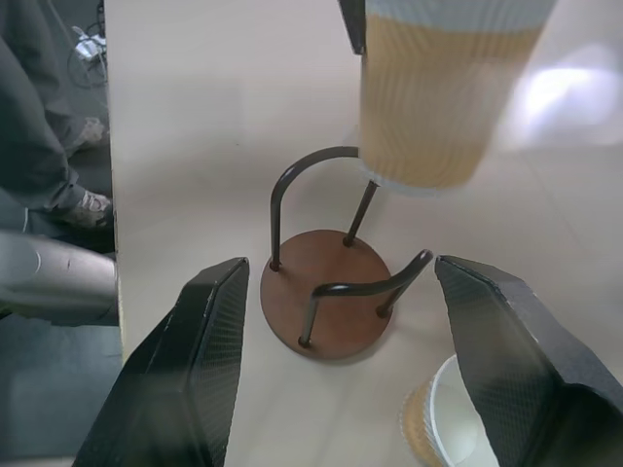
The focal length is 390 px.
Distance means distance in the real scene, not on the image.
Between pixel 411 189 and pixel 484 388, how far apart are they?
3.89 inches

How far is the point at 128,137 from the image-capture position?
35.7cm

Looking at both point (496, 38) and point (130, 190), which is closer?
point (496, 38)

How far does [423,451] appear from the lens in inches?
9.64

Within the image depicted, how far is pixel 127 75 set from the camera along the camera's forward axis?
1.292ft

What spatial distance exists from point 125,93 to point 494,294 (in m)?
0.406

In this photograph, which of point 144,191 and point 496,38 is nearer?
point 496,38

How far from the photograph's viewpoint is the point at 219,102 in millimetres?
387

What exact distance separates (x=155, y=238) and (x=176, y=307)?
0.844ft

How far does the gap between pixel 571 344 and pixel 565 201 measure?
1.189ft

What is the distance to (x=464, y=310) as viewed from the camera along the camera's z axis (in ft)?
0.285

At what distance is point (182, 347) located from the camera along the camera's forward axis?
0.211ft

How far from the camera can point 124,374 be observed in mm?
62

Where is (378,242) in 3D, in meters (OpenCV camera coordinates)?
(0.060, 0.008, 0.325)

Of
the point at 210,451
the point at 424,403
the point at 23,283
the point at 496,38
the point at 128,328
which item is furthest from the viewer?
the point at 23,283

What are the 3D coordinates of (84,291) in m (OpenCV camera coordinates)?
(-0.231, 0.061, 0.396)

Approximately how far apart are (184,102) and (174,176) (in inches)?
3.58

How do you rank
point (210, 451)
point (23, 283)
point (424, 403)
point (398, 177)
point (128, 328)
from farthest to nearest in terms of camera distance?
point (23, 283)
point (128, 328)
point (424, 403)
point (398, 177)
point (210, 451)

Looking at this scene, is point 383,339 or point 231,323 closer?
point 231,323

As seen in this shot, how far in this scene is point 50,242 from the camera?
0.384 meters

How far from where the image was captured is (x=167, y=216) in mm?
322

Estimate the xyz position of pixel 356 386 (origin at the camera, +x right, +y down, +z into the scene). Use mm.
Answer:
(35, 110, 273)

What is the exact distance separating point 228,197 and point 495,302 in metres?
0.286
